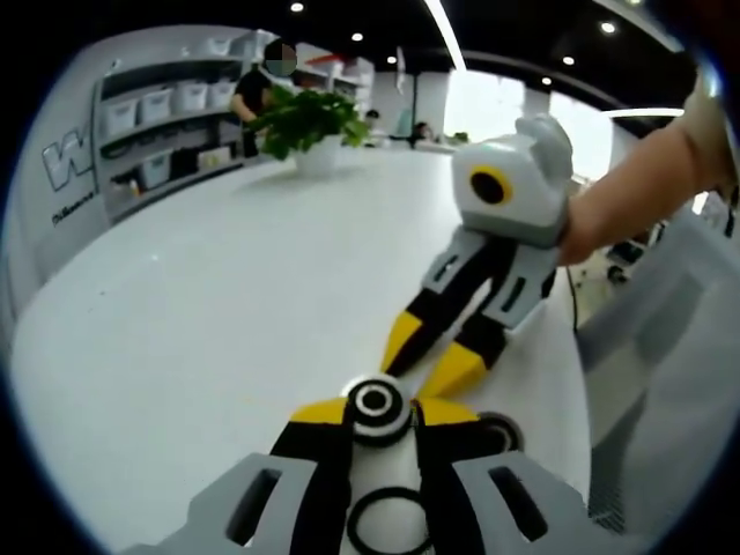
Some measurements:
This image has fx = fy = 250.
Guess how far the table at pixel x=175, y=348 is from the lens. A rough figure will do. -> about 16 centimeters
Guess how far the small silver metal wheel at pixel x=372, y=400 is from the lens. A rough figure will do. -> about 12 centimeters
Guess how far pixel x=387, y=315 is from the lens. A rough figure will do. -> about 21 centimeters
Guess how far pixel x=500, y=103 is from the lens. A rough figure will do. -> about 334 centimeters
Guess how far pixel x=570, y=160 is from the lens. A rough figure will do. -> about 10 centimeters
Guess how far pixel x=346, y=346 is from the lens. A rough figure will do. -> about 18 centimeters
